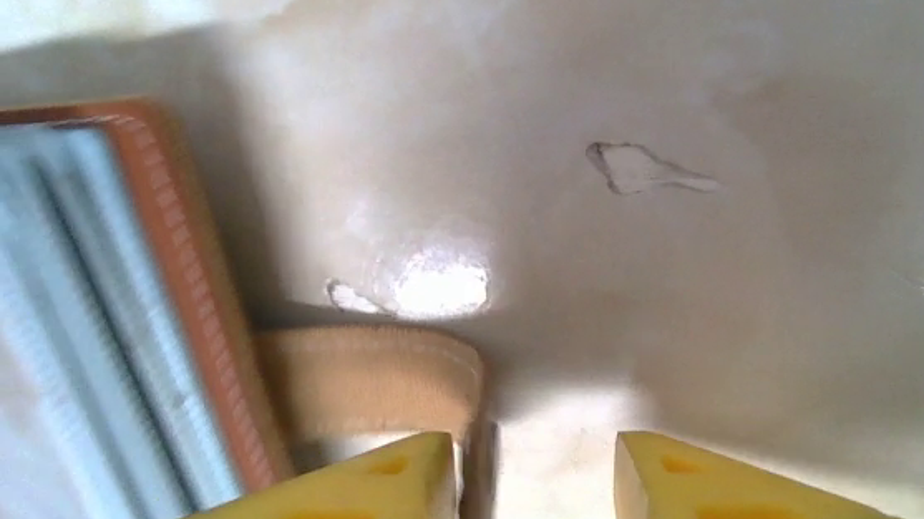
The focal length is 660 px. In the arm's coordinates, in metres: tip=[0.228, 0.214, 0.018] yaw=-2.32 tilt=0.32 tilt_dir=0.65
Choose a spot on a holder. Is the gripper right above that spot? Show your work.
Holder: at (116, 309)
Going straight down, the gripper lands at: (558, 410)
Gap right in the image ~ -0.061 m
Gap up in the image ~ 0.020 m
Image right, in the arm's axes = (cos(yaw), sin(yaw)) = (cos(-2.32), sin(-2.32)) = (-0.681, -0.732)
Image up, in the arm's axes = (-sin(yaw), cos(yaw)) = (0.732, -0.681)
Move = gap right * image right + gap up * image up = -0.061 * (-0.681, -0.732) + 0.020 * (0.732, -0.681) = (0.056, 0.031) m
New position = tip + move = (0.228, 0.214) + (0.056, 0.031) = (0.284, 0.245) m
Length of the move = sqrt(0.056**2 + 0.031**2) = 0.064 m
Lined up (within 0.02 m)? 0.064 >= 0.02, so no
